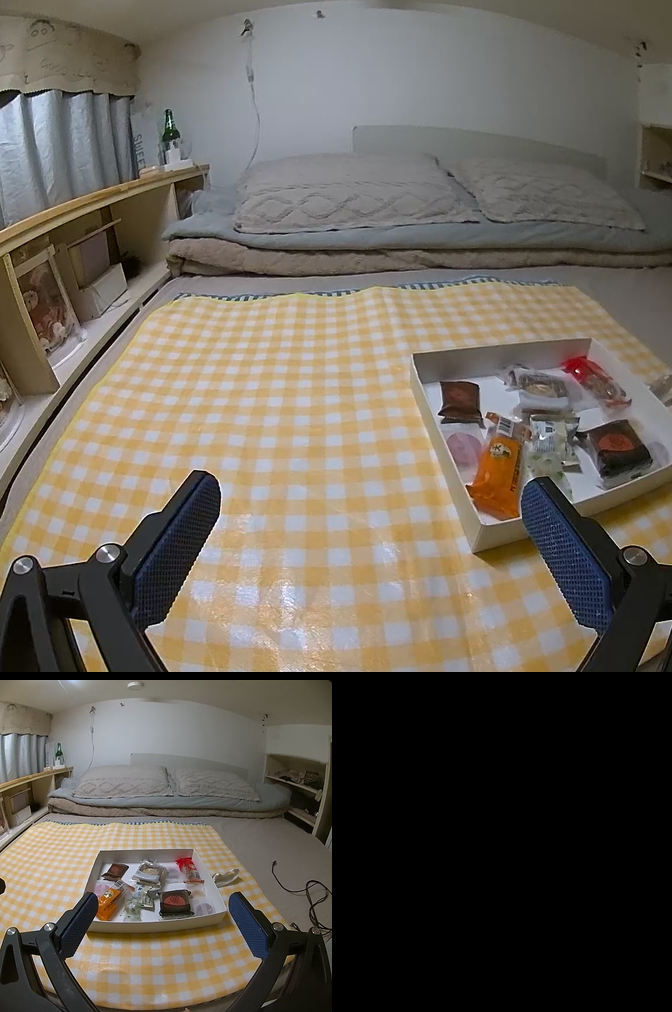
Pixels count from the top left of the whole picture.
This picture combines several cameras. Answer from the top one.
I'm wondering how far the spot at pixel (319, 422) is from the spot at pixel (561, 188). (Unit: mm) Digits only.
1199

What depth does the camera see the spot at pixel (319, 422) at? (Unit: mm) Digits only.
472

Which one's nearer, the spot at pixel (71, 247) or the spot at pixel (217, 633)?
spot at pixel (217, 633)

How far away does the spot at pixel (312, 369) sit from the point where this was shot? (Unit: mm) Digits only.
575

